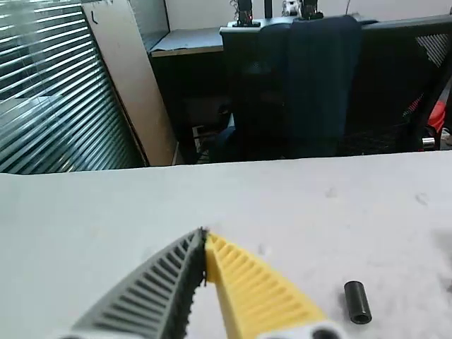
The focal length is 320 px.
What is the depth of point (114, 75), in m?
1.00
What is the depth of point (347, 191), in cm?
44.4
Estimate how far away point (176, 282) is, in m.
0.09
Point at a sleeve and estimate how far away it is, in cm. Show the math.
Pixel: (358, 301)
Opposite edges: (346, 305), (367, 300)
Apparent span = √((367 - 346)² + (305 - 300)²) = 22 px
Physical span ≈ 1.9 cm
Depth = focal length · physical span / apparent span = 320 · 1.9 / 22 = 27.6 cm
